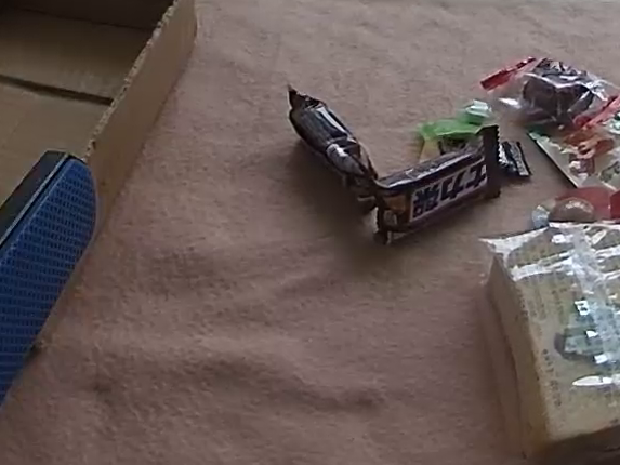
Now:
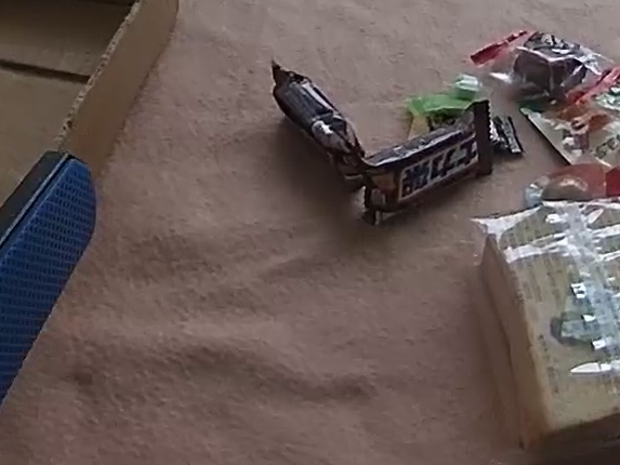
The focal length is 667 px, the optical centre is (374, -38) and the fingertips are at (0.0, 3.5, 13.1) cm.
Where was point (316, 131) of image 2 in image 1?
[331, 154]
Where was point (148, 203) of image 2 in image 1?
[167, 223]
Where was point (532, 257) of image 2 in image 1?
[538, 276]
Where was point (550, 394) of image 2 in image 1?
[553, 406]
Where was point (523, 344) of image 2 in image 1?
[527, 359]
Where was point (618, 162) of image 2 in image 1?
out of view
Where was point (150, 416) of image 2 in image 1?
[167, 426]
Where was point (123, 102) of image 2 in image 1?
[143, 124]
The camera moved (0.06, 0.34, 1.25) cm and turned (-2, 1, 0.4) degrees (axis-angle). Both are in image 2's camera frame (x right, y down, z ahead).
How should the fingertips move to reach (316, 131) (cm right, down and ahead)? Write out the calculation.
Match in image 1: (331, 154)
Lens distortion: small
Corrected for the turn = (331, 154) rotated by (2, -1, -0.4) degrees = (321, 130)
Shift in x = 321 − 316 = 5 px, too small to triangulate
Depth ≈ 31.9 cm
Right of the camera ≈ -2.8 cm
Down from the camera ≈ 8.3 cm
Offset = (right, down, depth) − fingertips = (-2.8, 8.3, 31.9) − (0.0, 3.5, 13.1) = (-2.8, 4.8, 18.8) cm
If I closed now, would that point be between the fingertips? no
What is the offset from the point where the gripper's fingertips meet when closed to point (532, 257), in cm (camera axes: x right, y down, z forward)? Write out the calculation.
Match in image 1: (538, 276)
Lens distortion: too large to triangulate
Depth ≈ 24.6 cm
Right of the camera ≈ 6.4 cm
Down from the camera ≈ 12.0 cm
Offset = (right, down, depth) − fingertips = (6.4, 12.0, 24.6) − (0.0, 3.5, 13.1) = (6.4, 8.5, 11.5) cm
If I closed now, would that point be between the fingertips? no
